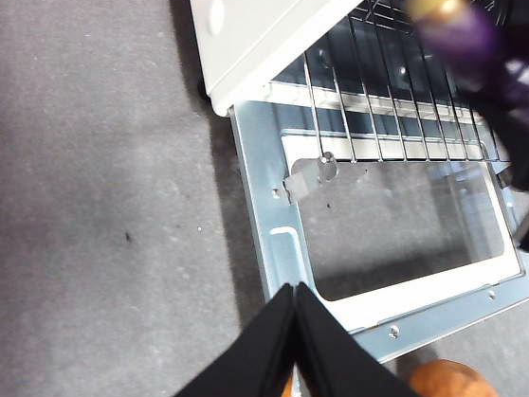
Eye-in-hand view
what move, relative to the hand itself, reaches the eggplant at (478, 43)
Reply in plain English.
=> Along the gripper's own axes, the eggplant at (478, 43) is offset from the fingertips by 11 cm to the right, 6 cm up and 17 cm forward.
